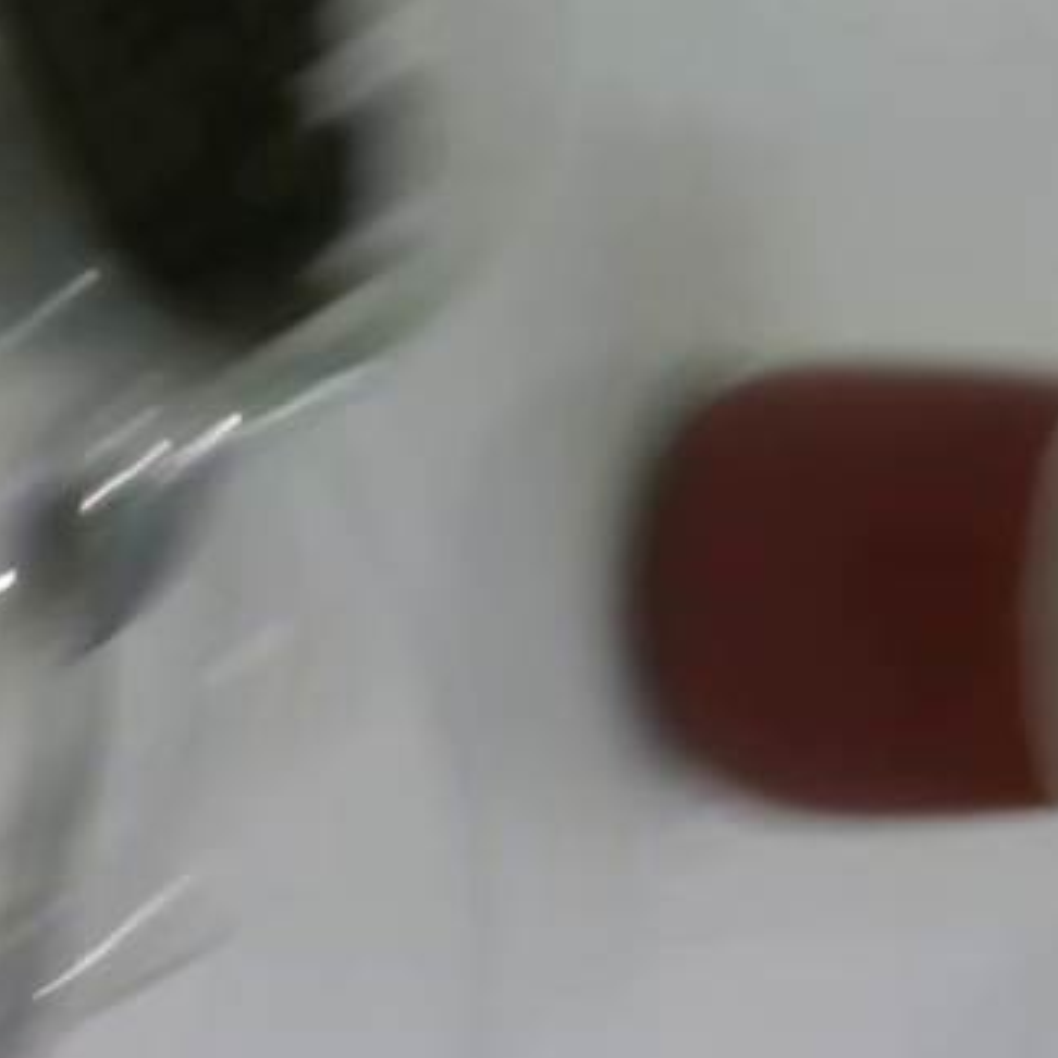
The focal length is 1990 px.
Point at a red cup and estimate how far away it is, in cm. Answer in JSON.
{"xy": [889, 612], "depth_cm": 36.8}
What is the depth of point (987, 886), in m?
0.582
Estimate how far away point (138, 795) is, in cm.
29.2
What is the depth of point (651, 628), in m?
0.411
